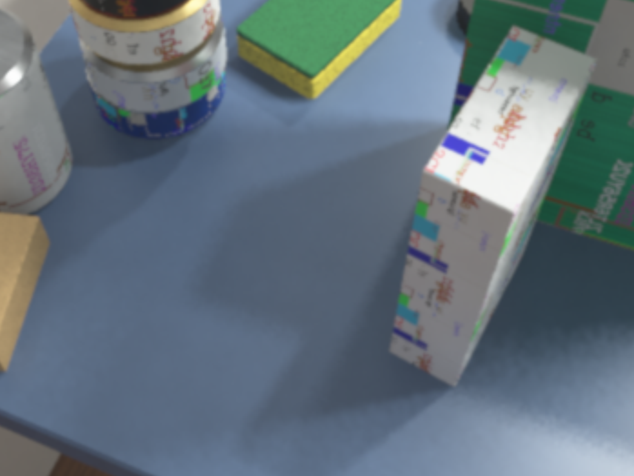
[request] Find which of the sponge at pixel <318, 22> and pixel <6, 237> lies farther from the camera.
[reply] sponge at pixel <318, 22>
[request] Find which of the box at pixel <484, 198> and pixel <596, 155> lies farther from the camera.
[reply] pixel <596, 155>
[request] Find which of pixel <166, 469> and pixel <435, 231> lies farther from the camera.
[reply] pixel <166, 469>
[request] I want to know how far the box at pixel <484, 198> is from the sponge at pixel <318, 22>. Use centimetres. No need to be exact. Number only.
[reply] 28
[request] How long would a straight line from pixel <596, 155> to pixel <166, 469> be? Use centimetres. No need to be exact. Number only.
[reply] 27
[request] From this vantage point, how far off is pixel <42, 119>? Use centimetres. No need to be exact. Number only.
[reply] 49
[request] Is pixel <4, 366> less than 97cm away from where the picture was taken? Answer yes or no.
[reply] yes
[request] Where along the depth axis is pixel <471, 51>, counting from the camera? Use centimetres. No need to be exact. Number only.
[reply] 44
